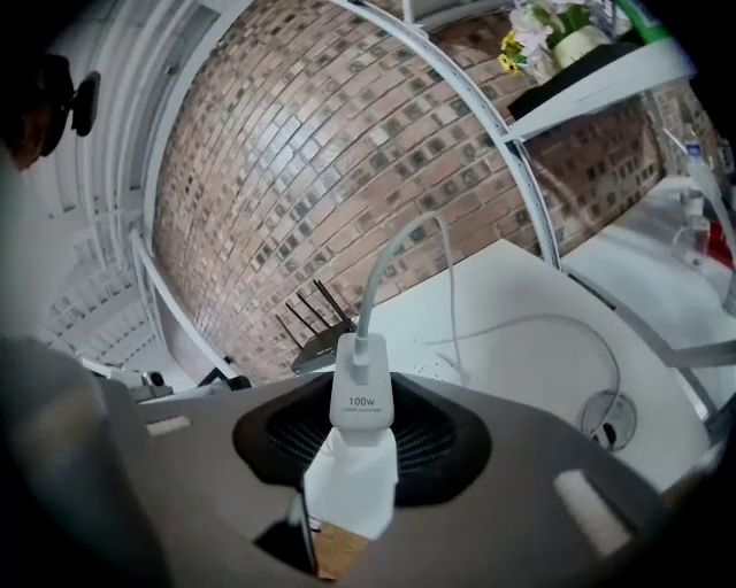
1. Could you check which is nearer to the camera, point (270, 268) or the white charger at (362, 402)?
the white charger at (362, 402)
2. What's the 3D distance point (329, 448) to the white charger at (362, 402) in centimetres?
approximately 30cm
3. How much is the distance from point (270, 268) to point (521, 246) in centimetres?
approximately 95cm
